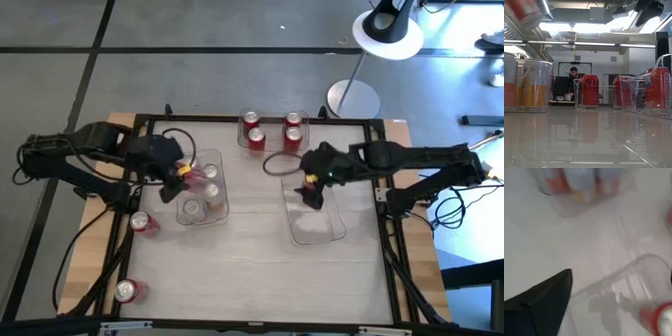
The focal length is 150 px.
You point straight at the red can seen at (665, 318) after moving 0.068 m to the right and 0.105 m down.
